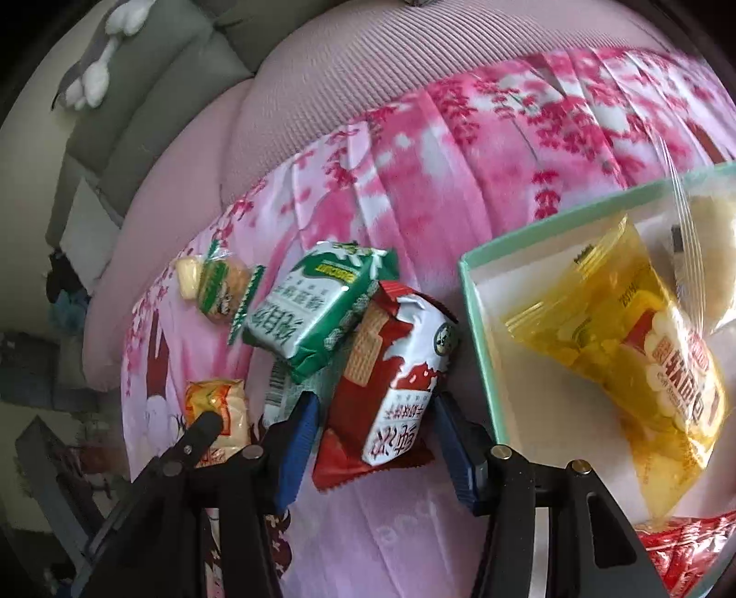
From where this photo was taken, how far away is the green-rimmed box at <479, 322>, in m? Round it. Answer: About 0.10 m
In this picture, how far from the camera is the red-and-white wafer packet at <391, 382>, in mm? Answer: About 97 mm
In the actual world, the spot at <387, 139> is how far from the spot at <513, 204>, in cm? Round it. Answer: About 10 cm
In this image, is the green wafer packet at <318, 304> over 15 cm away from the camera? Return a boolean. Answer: False
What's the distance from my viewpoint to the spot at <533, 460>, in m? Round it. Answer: About 0.10 m
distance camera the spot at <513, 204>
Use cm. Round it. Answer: About 12 cm
